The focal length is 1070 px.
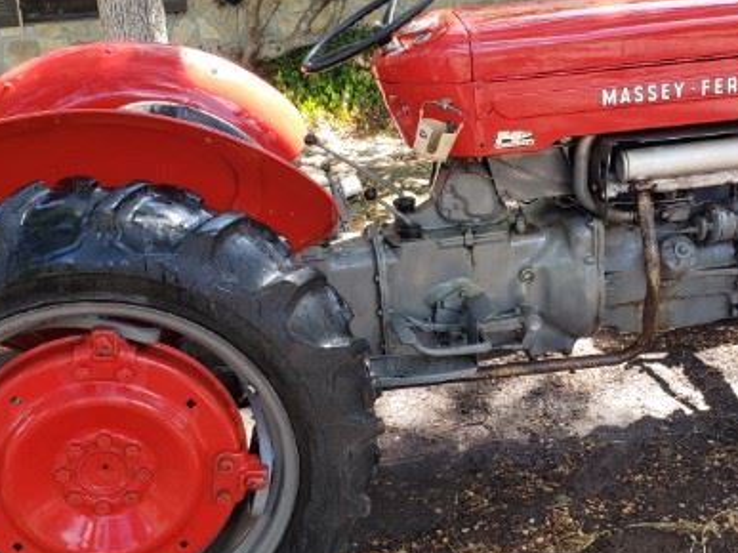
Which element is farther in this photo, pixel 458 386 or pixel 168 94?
pixel 458 386

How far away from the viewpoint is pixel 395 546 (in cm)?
276

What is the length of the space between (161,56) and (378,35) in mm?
573

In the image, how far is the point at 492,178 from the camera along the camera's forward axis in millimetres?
2740

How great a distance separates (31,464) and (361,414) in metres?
0.66

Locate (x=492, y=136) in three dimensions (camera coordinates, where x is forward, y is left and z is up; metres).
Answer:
(2.58, -0.30, 0.34)

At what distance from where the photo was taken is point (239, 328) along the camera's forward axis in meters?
2.08

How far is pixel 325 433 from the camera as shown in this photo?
216 centimetres

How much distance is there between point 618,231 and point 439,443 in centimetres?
91

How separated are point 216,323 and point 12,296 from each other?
0.37 meters

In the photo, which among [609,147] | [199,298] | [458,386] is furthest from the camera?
[458,386]

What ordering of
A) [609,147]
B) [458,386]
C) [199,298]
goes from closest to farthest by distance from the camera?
[199,298] → [609,147] → [458,386]

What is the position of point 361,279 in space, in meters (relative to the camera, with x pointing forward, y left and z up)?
(2.77, 0.02, -0.01)

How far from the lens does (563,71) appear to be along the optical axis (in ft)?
8.34

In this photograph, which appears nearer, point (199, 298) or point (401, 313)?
point (199, 298)

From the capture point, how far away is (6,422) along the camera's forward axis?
2180 millimetres

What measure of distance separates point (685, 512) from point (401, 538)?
2.51ft

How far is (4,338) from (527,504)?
58.6 inches

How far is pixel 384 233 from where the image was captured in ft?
9.25

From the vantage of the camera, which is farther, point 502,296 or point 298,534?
point 502,296

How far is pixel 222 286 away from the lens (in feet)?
6.75

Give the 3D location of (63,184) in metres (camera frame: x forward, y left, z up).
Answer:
(2.16, 0.60, 0.18)

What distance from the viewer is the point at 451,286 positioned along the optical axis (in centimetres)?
280
